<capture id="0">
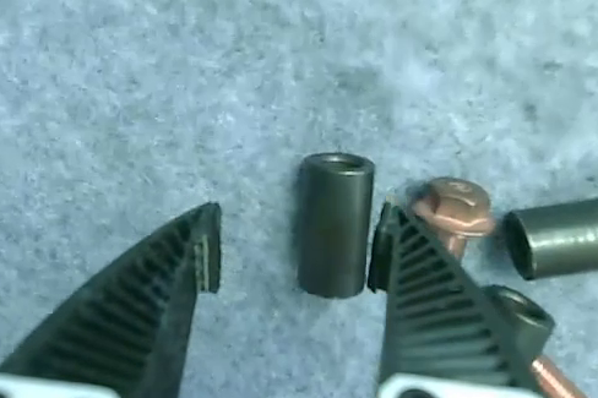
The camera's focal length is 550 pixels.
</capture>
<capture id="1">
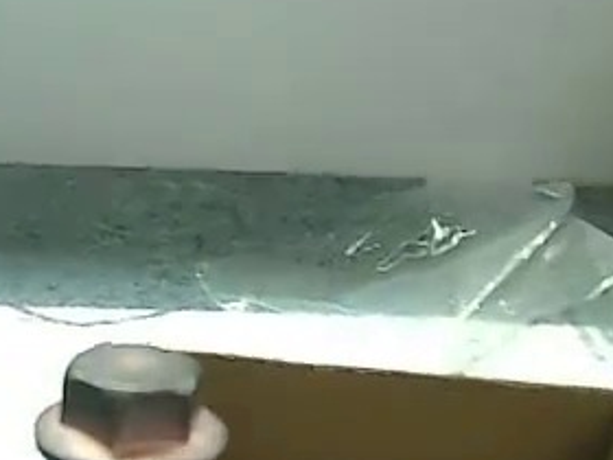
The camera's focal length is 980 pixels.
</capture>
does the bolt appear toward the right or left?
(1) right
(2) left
2
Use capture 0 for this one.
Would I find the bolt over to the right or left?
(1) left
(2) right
2
